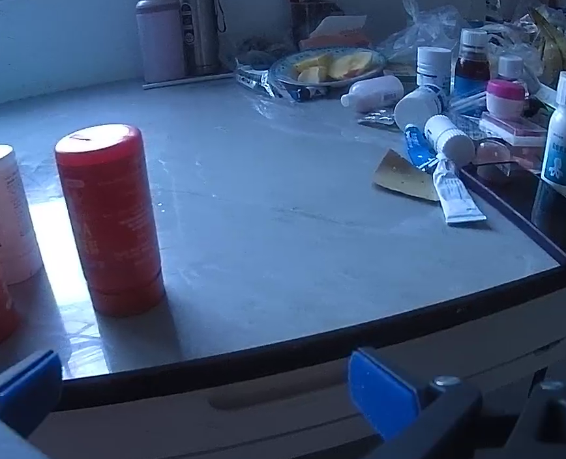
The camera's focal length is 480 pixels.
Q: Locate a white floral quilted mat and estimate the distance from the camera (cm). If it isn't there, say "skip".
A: skip
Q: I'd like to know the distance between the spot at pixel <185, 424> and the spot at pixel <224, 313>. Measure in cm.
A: 6.8 cm
